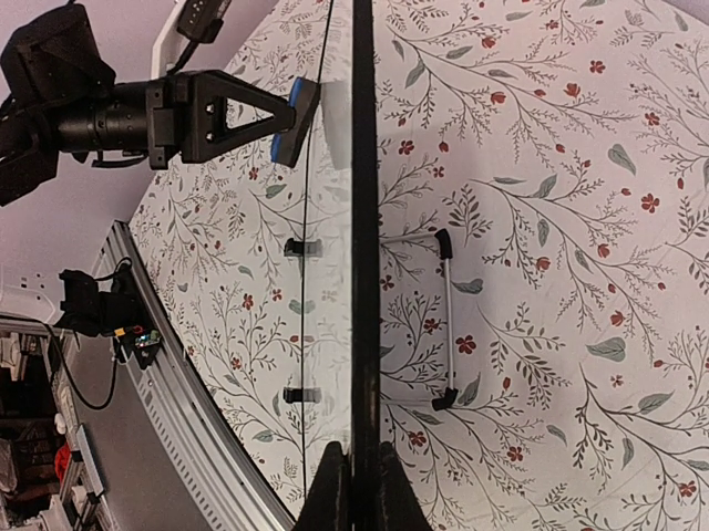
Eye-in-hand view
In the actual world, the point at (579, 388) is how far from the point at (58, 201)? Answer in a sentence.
That's roughly 32.5in.
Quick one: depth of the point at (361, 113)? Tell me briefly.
Approximately 3.4in.
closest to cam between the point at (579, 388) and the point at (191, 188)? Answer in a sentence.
It looks like the point at (579, 388) is nearer.
